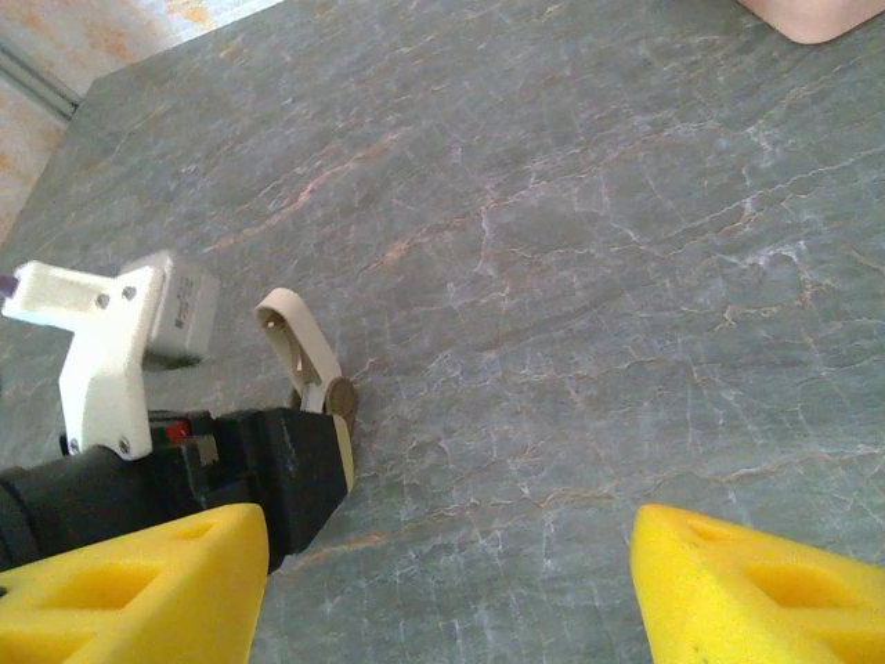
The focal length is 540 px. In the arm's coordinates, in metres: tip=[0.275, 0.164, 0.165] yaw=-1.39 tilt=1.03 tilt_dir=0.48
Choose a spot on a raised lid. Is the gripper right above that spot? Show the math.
Raised lid: pixel (297, 345)
Going straight down, the gripper lands at: (618, 582)
Offset right in the picture ~ -0.130 m
Offset up in the picture ~ 0.109 m
Picture right, in the arm's axes = (cos(yaw), sin(yaw)) = (cos(-1.39), sin(-1.39)) = (0.180, -0.984)
Picture up, in the arm's axes = (-sin(yaw), cos(yaw)) = (0.984, 0.180)
Move = offset right * picture right + offset up * picture up = -0.130 * (0.180, -0.984) + 0.109 * (0.984, 0.180) = (0.084, 0.148) m
New position = tip + move = (0.275, 0.164) + (0.084, 0.148) = (0.359, 0.312) m
Length of the move = sqrt(0.084**2 + 0.148**2) = 0.170 m
Lined up (within 0.02 m)? 0.170 >= 0.02, so no
